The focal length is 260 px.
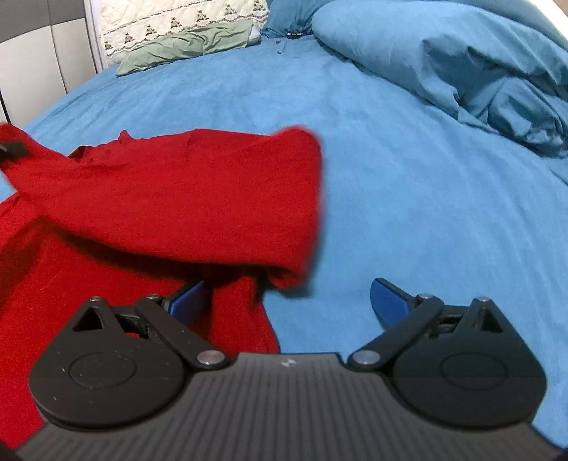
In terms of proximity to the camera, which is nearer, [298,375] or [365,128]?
[298,375]

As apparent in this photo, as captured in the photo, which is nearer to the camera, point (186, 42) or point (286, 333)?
point (286, 333)

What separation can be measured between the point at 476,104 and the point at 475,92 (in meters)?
0.016

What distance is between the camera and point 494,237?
15.5cm

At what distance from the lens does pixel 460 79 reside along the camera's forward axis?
9.69 inches

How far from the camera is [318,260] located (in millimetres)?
157

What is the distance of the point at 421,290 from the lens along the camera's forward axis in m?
0.135

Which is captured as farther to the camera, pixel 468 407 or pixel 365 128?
pixel 365 128

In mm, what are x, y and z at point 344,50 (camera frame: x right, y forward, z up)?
(131, 513, 405)

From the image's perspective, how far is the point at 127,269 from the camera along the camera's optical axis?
0.463ft

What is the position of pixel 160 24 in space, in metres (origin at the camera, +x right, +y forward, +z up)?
(-0.675, 0.977, 1.055)

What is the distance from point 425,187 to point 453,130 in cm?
13.2

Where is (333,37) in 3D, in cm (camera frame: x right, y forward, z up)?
(12.0, 56.6, 49.3)

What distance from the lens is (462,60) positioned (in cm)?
22.9

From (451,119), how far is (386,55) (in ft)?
0.558

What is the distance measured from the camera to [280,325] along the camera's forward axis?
127mm

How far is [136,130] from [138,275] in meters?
0.332

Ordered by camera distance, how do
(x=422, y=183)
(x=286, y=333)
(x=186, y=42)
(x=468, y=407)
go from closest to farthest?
1. (x=468, y=407)
2. (x=286, y=333)
3. (x=422, y=183)
4. (x=186, y=42)

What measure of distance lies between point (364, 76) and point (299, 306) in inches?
18.52

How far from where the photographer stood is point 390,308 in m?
0.106

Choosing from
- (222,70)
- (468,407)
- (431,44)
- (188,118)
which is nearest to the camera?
(468,407)

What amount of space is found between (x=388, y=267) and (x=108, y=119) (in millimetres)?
606

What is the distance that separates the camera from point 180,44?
828mm
